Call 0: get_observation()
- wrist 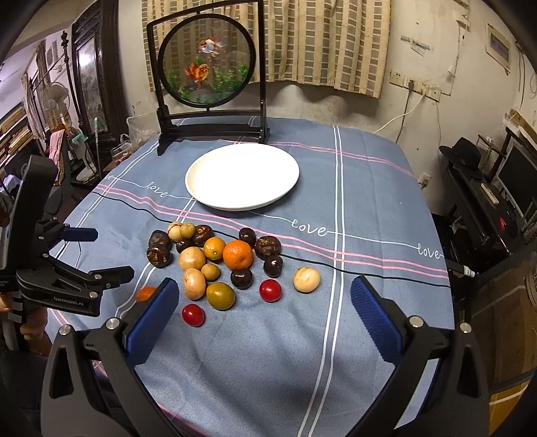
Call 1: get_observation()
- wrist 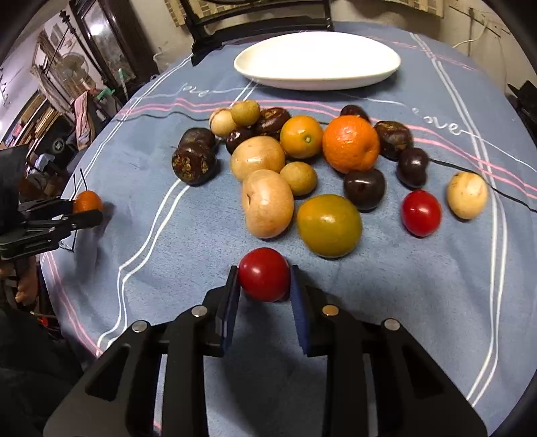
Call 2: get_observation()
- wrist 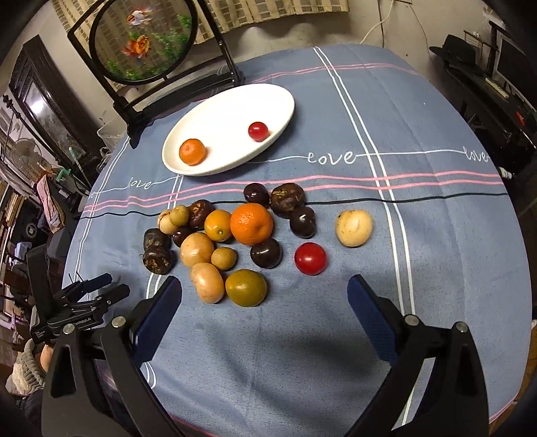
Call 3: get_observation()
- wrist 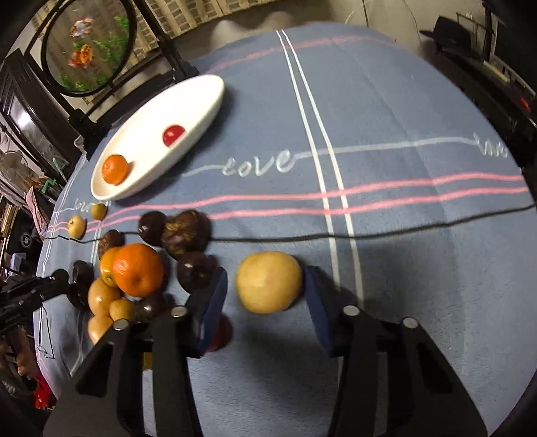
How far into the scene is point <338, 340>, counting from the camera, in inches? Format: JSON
{"estimate_in": 2.5}
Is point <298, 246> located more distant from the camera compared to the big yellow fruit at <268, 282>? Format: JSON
{"estimate": true}
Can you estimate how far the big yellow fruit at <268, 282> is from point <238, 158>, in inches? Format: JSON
{"estimate_in": 5.0}
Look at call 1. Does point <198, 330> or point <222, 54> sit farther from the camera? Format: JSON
{"estimate": "point <222, 54>"}
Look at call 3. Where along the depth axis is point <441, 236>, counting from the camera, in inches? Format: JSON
{"estimate_in": 3.8}
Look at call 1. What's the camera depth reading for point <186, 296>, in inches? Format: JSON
{"estimate_in": 5.4}
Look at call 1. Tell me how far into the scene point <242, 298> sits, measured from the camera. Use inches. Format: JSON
{"estimate_in": 5.1}
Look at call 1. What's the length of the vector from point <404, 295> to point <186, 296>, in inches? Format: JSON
{"estimate_in": 6.0}
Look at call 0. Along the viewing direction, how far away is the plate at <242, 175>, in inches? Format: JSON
{"estimate_in": 18.9}
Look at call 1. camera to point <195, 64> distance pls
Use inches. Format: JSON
{"estimate_in": 15.3}
